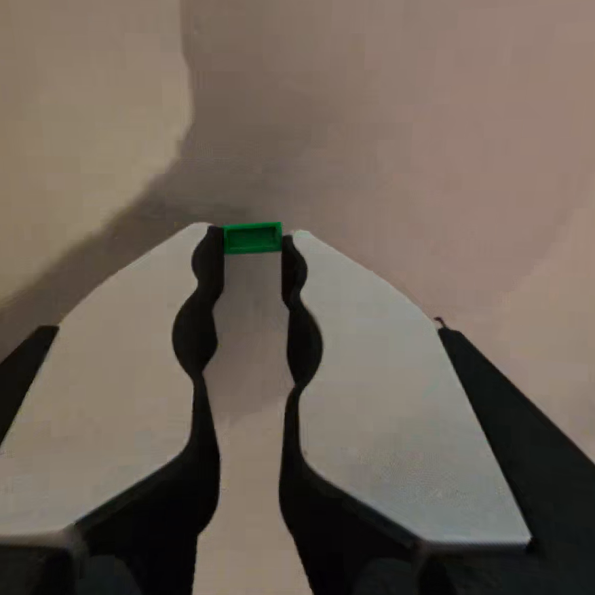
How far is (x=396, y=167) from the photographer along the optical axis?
0.502 feet

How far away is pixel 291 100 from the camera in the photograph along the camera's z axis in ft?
0.461

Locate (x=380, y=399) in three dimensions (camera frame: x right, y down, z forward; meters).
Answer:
(0.011, 0.015, 0.083)

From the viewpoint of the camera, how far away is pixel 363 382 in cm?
8.6

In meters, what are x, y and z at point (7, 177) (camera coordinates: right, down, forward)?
(-0.085, -0.035, 0.149)

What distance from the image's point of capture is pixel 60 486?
6.6cm

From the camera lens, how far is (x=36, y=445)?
0.233 feet

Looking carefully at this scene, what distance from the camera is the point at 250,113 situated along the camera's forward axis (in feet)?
0.467

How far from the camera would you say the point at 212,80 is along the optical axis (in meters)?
0.136

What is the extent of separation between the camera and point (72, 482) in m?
0.067

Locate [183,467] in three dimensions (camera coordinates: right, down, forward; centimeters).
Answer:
(-1.5, 2.2, 7.0)

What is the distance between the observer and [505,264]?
0.570 feet
